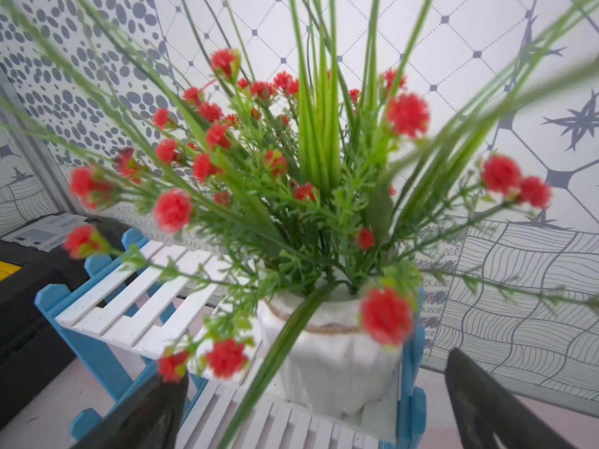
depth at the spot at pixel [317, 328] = 11.9 cm
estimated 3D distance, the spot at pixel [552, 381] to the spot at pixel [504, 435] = 51.9 cm
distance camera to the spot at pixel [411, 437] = 13.8 cm
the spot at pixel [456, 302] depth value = 39.2 cm
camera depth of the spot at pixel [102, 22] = 37.5 cm
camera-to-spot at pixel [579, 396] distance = 39.7 cm
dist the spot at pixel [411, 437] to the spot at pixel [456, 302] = 31.2 cm
